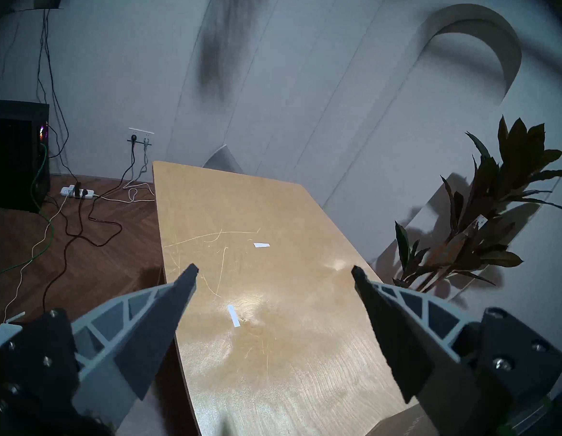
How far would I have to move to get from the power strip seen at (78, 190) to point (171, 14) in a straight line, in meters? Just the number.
1.22
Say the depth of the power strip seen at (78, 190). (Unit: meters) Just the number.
1.32
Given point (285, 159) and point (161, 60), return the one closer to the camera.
point (161, 60)
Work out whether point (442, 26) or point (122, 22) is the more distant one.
point (442, 26)
